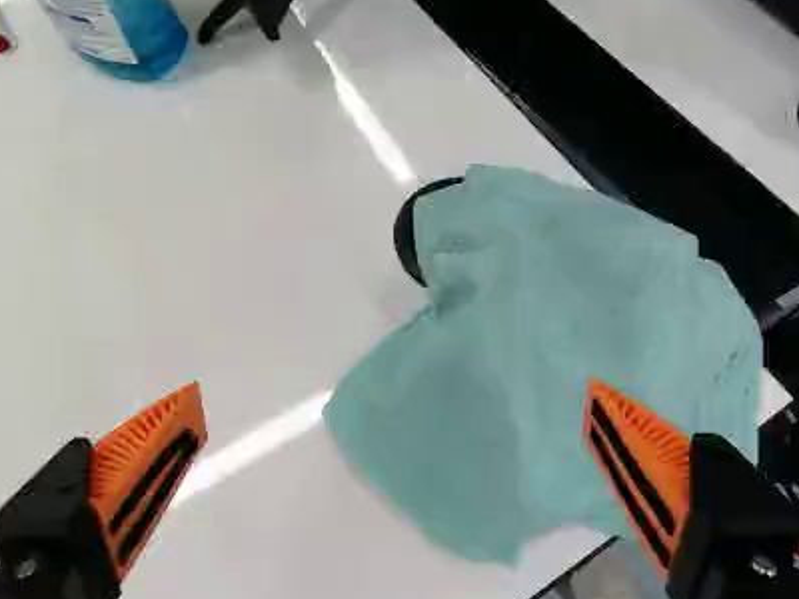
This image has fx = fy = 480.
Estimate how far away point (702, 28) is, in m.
0.373
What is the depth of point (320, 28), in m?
0.398
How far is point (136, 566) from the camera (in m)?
0.244
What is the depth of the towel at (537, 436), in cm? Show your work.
Real size ≈ 20.7 cm
Edges: (483, 560), (636, 211)
Apparent size = √((636 − 483)² + (560 − 211)²) = 381 px
Distance = focal length × real size / apparent size = 480 × 20.7 / 381 = 26.1 cm
